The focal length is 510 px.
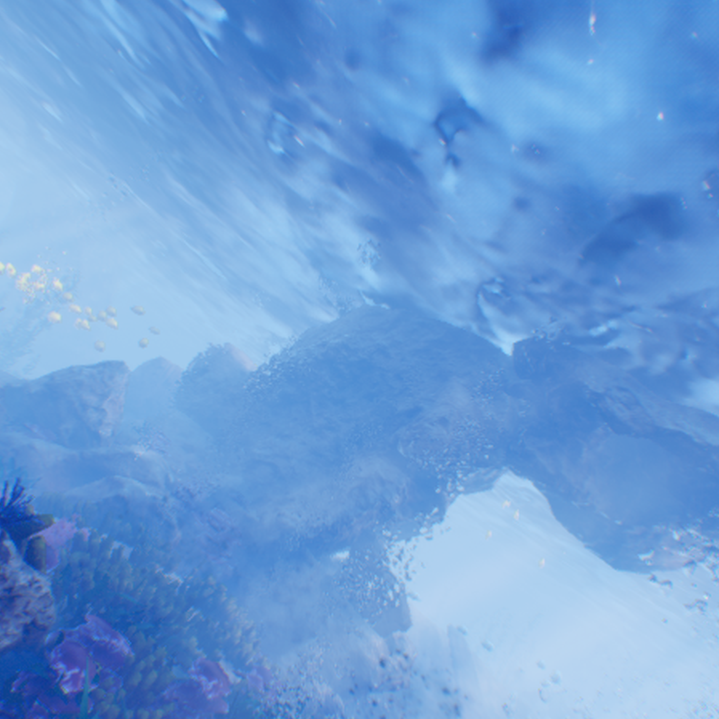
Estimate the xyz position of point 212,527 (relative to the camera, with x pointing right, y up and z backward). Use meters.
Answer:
(-4.62, -5.28, -15.38)

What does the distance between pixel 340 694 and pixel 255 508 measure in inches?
248

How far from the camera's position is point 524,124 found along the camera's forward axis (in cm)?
934

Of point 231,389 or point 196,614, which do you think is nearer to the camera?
point 196,614

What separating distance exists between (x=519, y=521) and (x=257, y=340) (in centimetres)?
2614

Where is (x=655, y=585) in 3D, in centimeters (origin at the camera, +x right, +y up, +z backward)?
(1765, -1365, -3095)

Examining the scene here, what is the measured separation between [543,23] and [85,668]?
33.9 ft

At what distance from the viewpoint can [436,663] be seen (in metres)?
26.9

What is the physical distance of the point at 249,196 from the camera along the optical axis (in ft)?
62.7

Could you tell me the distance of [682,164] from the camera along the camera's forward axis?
8245 millimetres

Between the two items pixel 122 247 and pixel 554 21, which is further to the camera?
pixel 122 247

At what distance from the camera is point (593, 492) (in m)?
15.6

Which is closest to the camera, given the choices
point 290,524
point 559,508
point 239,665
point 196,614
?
point 196,614

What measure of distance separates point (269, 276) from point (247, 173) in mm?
8652

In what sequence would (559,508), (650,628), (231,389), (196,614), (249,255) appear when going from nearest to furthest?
(196,614) → (559,508) → (231,389) → (249,255) → (650,628)

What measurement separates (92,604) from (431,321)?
13.5 metres

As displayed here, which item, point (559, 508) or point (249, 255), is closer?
point (559, 508)

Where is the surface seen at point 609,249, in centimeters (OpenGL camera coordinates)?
(487, 212, -1057)

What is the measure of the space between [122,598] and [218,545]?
6949 mm

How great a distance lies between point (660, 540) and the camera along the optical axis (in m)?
15.8

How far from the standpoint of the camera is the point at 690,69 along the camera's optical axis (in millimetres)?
7134

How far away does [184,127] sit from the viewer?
17543 millimetres

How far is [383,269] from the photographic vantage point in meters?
17.5
